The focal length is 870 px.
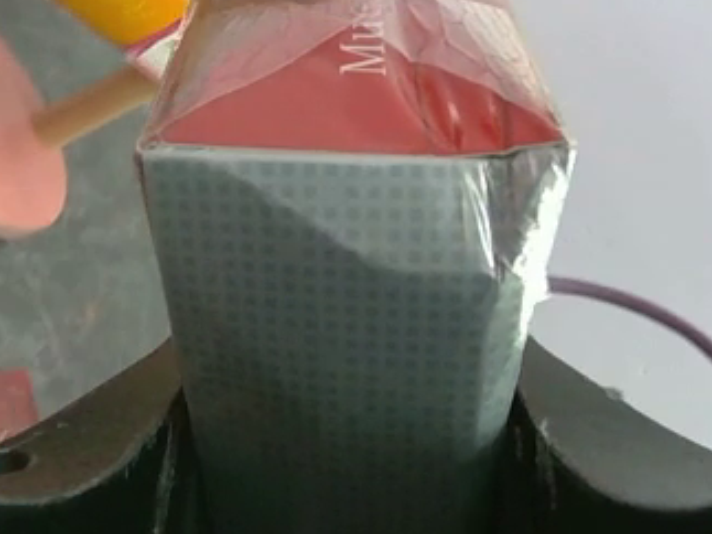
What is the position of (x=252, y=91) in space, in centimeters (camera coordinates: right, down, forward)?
(-0.9, -1.6, 7.6)

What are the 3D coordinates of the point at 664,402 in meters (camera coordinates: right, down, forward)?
(0.297, 0.129, 0.840)

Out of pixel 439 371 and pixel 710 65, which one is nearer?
pixel 439 371

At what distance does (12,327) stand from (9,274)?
41 mm

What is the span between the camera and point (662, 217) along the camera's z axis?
856 millimetres

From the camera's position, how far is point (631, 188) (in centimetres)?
86.5

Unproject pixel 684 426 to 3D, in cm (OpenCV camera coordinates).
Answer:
(31.3, 15.1, 83.4)

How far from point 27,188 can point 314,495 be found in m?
0.532

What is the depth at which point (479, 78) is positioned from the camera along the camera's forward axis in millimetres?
79

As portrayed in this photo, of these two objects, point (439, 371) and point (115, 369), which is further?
point (115, 369)

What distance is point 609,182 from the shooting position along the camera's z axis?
2.855 feet

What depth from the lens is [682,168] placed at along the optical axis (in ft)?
2.804

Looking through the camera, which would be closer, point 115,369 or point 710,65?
point 115,369

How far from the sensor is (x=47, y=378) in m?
0.557

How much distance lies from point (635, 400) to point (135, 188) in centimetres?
52.5

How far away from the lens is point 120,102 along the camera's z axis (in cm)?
60.8

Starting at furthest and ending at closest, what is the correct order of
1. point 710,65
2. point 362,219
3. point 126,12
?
point 710,65 > point 126,12 > point 362,219

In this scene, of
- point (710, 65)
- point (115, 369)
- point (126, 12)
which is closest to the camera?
point (126, 12)

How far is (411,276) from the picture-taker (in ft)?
0.250

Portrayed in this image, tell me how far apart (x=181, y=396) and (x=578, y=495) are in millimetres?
47

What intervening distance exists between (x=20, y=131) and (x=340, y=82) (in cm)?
57.3

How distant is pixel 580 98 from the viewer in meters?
0.884

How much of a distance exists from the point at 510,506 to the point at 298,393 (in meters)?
0.025
